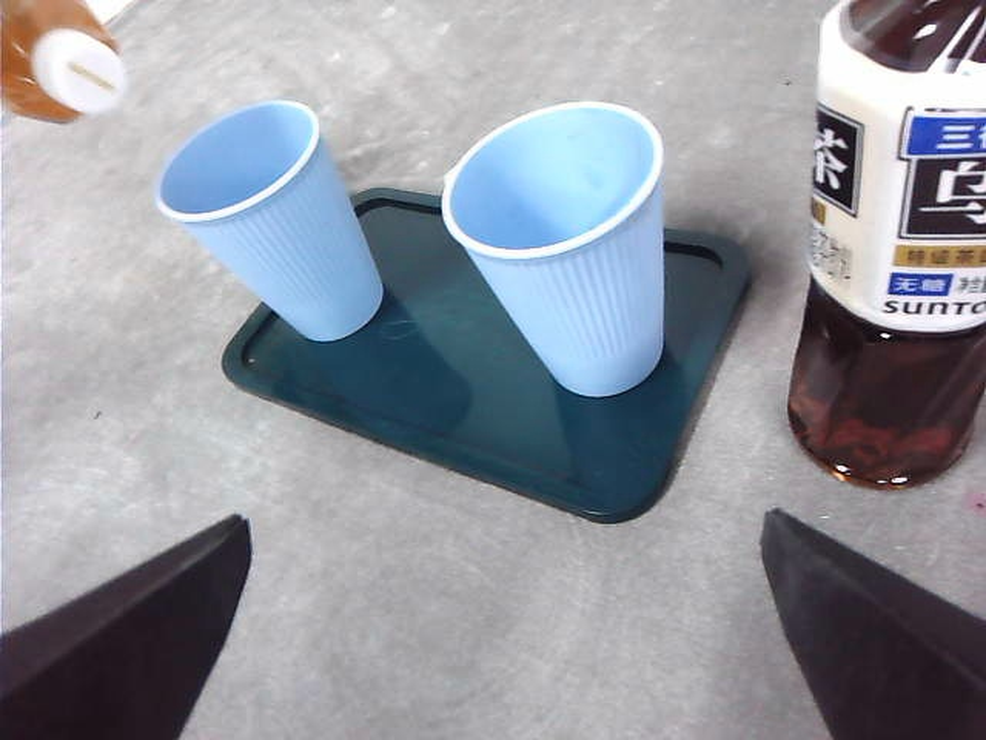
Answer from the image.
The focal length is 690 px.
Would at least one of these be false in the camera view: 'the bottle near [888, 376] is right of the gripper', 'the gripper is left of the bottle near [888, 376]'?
No
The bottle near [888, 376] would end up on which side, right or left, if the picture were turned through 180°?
Left
